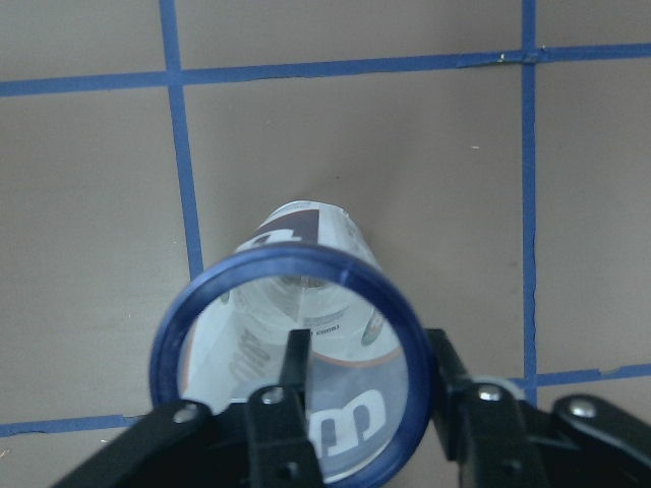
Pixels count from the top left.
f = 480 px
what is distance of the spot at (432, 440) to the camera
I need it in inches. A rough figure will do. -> Maybe 14 in.
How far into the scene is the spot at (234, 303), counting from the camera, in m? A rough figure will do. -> The spot at (234, 303) sits about 0.19 m away.
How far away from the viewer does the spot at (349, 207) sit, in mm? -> Its depth is about 335 mm.
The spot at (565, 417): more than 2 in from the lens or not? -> yes
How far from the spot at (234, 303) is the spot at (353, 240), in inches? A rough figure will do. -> Around 3 in.
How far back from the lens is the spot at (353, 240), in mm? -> Roughly 258 mm from the viewpoint.
